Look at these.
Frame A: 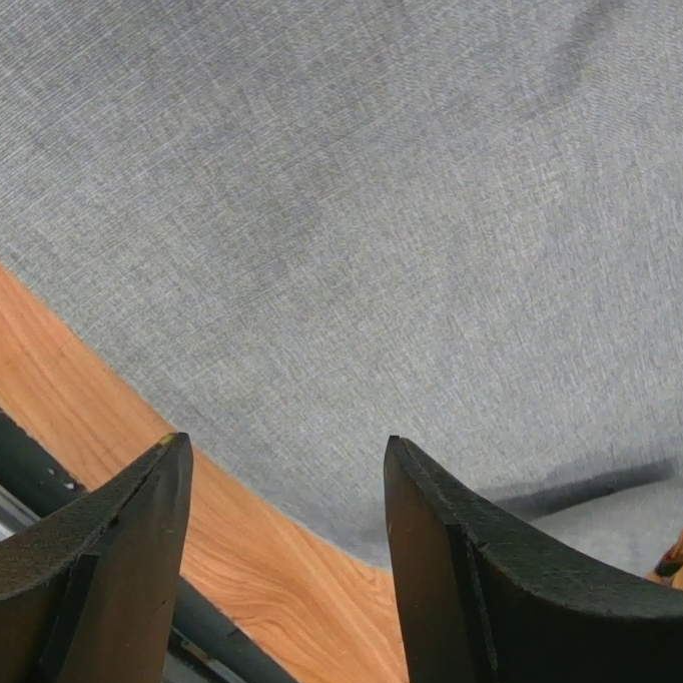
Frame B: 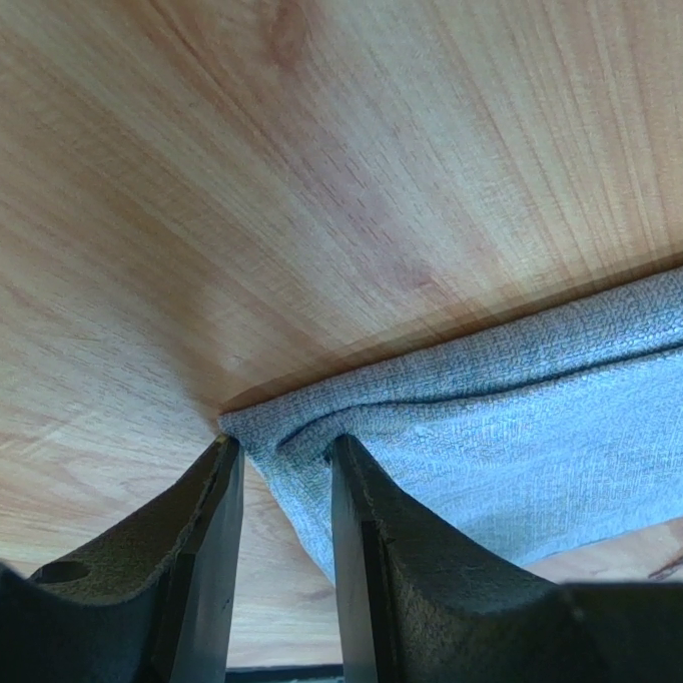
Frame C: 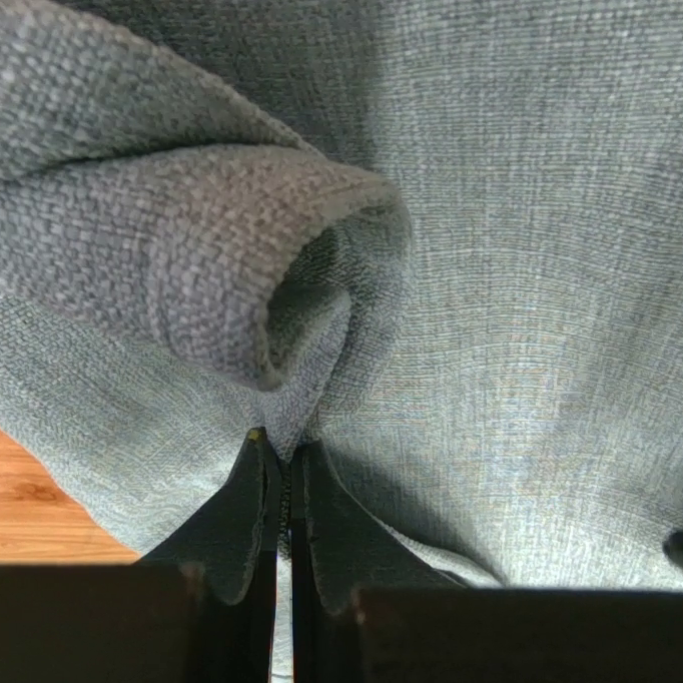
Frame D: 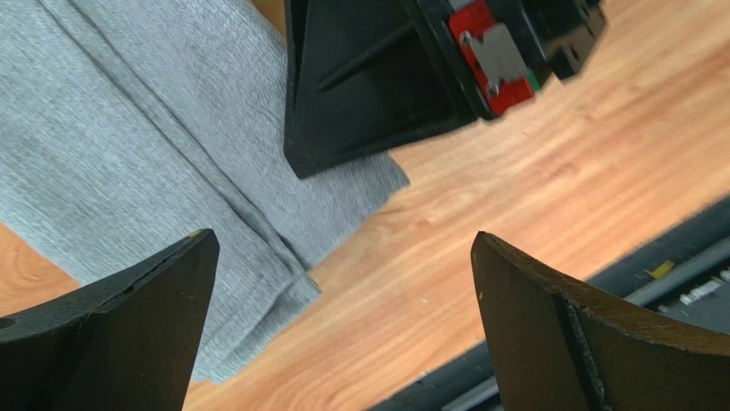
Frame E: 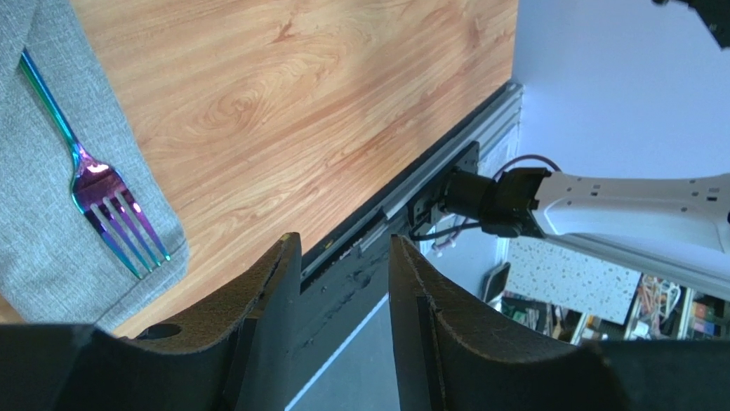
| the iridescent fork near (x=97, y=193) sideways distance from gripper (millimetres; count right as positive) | -132 |
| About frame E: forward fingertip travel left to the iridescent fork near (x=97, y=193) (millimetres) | 69 |
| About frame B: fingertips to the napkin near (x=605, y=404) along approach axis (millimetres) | 20 |
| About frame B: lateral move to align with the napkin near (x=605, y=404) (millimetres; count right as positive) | 83 |
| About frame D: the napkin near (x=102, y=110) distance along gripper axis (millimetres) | 70 |
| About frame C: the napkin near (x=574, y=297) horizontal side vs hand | right |
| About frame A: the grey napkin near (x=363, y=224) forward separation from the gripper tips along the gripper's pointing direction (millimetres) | 108 |
